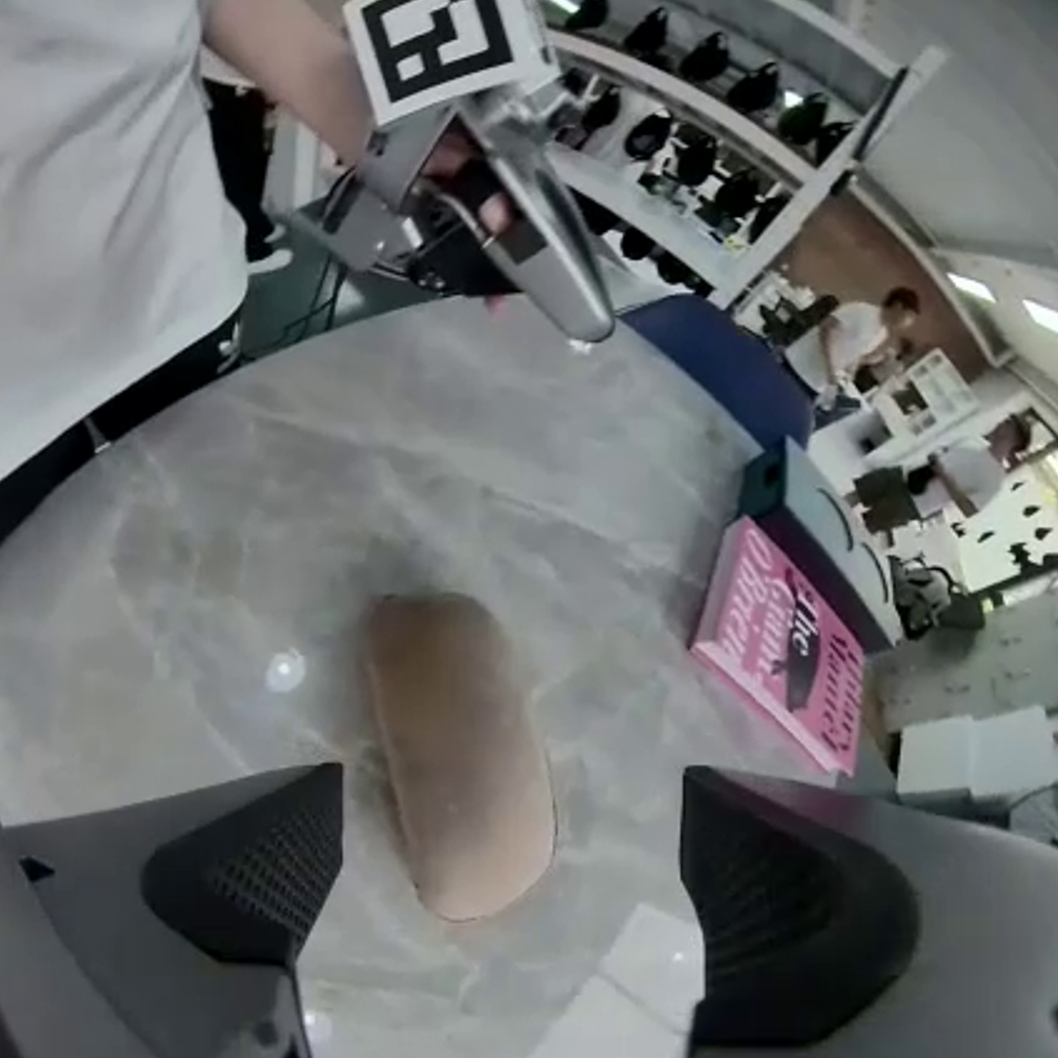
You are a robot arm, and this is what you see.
width of the case at (448, 749)? Reply in plain English. -> Roughly 7.6 centimetres.
Depth of the case at (448, 749) from the viewer? Reply in plain English. -> Estimated at 16.6 centimetres.
